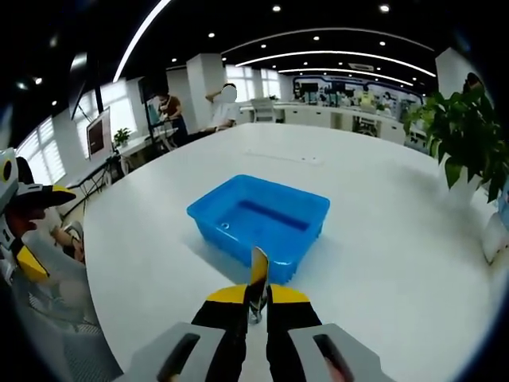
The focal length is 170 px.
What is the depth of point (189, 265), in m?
0.210
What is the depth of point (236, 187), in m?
0.294
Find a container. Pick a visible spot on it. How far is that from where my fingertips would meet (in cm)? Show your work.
Where the fingertips would meet: at (262, 278), depth ≈ 12.5 cm
Container: at (258, 217), depth ≈ 27.7 cm
Ahead = object depth - fingertip depth = 27.7 - 12.5 = 15.2 cm
Right of the fingertips ≈ -0.2 cm
Down from the fingertips ≈ -3.6 cm
Total distance = sqrt(ahead^2 + right^2 + down^2) = sqrt(15.2^2 + (-0.2)^2 + (-3.6)^2) = 15.6 cm
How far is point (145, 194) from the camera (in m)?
0.404
